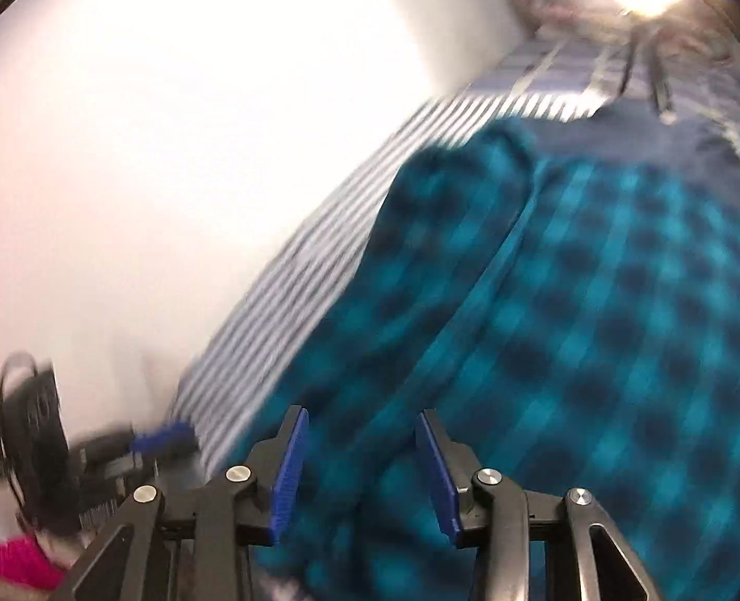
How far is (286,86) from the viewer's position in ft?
1.478

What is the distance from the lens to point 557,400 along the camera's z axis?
0.177 metres

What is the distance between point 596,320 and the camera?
191 millimetres

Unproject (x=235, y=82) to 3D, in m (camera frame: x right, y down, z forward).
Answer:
(-0.210, -0.361, 0.399)

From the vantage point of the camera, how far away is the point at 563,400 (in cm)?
17.5

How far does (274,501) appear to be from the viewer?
6.3 cm

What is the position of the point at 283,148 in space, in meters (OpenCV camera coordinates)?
(-0.148, -0.270, 0.502)

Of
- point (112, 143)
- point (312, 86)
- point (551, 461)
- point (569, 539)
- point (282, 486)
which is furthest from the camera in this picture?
point (312, 86)

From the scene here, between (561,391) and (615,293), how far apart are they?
0.297ft

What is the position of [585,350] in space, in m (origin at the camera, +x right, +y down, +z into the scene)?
(0.151, 0.031, 0.185)

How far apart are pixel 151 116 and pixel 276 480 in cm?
53.4

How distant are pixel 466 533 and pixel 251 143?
1.850 feet

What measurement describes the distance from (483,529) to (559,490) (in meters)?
0.139

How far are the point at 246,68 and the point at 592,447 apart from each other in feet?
2.075

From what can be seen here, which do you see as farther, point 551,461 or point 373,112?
point 373,112

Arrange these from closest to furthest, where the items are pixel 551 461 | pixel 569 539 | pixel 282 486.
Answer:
pixel 569 539 → pixel 282 486 → pixel 551 461

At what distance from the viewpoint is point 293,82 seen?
45.5 cm

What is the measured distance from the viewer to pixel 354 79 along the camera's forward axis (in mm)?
520

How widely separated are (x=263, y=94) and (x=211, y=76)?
98 millimetres

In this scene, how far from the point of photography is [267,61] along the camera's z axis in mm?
409

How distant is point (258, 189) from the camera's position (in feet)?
1.659
